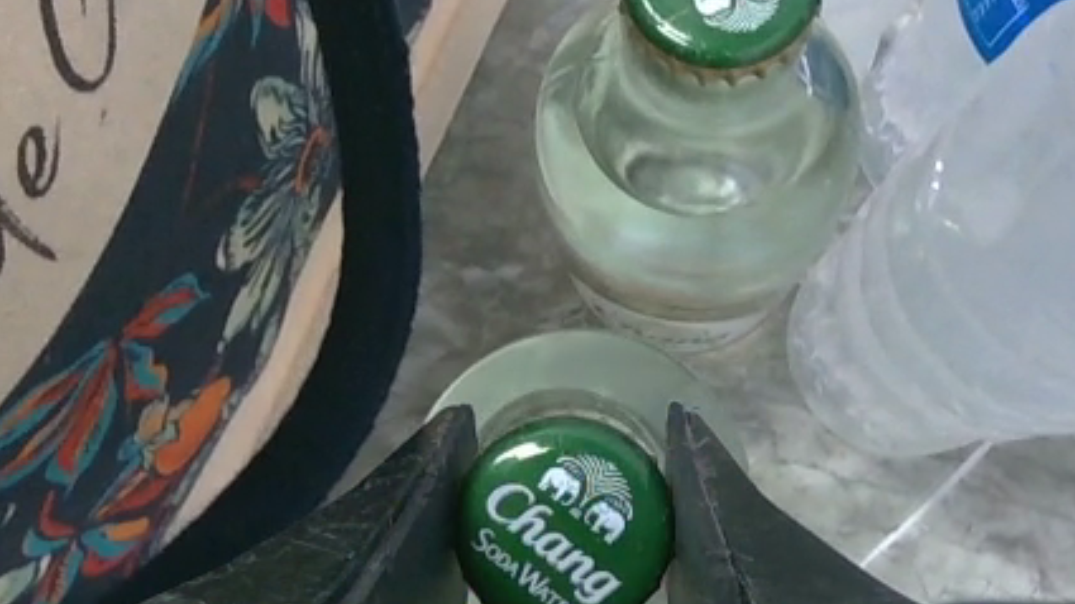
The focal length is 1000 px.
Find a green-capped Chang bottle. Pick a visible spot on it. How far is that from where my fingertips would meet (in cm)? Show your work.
Where the fingertips would meet: at (568, 436), depth ≈ 14.9 cm
Green-capped Chang bottle: at (694, 135), depth ≈ 15.5 cm
Ahead = object depth - fingertip depth = 15.5 - 14.9 = 0.6 cm
Right of the fingertips ≈ 1.9 cm
Down from the fingertips ≈ -4.6 cm
Total distance = √(ahead² + right² + down²) = √(0.6² + 1.9² + (-4.6)²) = 5.0 cm
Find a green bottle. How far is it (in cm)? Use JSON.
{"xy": [570, 539], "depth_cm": 9.5}
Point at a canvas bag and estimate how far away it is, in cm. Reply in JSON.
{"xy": [97, 160], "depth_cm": 12.9}
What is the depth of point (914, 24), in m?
0.230
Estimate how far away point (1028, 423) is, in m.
0.175
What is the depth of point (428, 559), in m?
0.090
